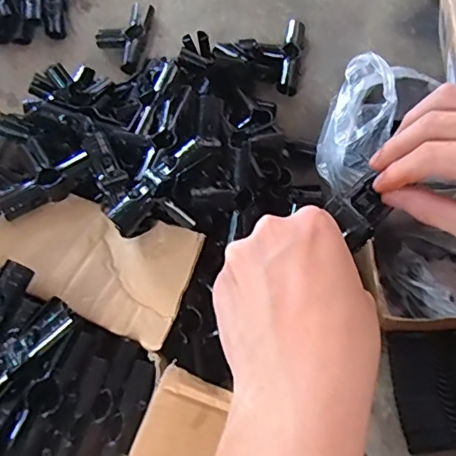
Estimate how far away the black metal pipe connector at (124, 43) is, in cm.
91.1
